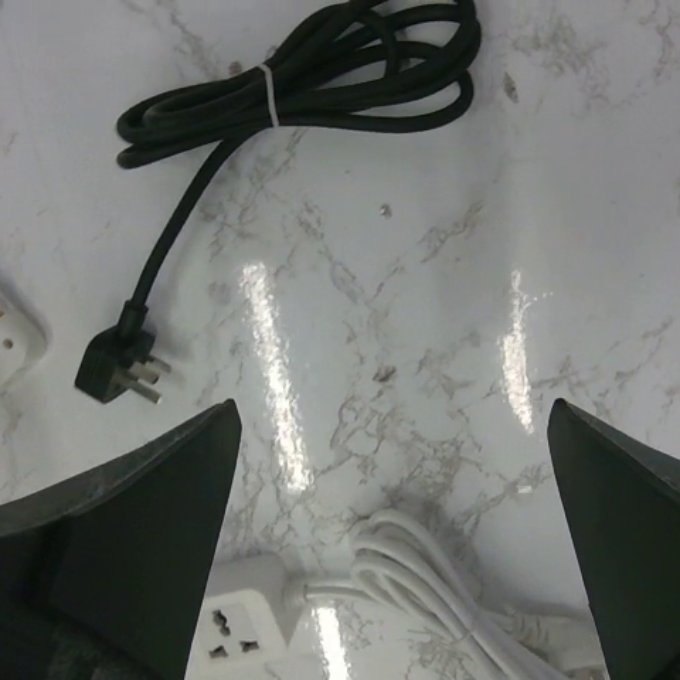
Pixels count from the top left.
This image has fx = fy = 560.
* **fingertip-to-black plug @ <115, 366> distance:** 17.9 cm
* **required lateral move for the white power strip socket @ <238, 624>:** left
